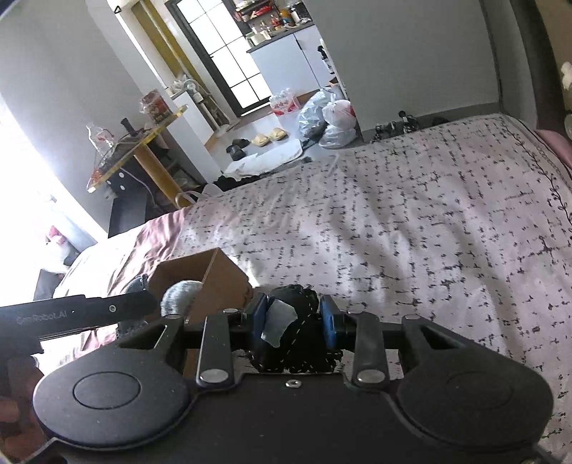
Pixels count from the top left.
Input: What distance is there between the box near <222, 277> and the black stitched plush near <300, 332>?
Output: I'd say 9.7 in.
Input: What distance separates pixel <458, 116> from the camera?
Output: The depth is 44.9 in.
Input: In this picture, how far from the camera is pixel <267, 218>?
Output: I'd say 20.6 in.
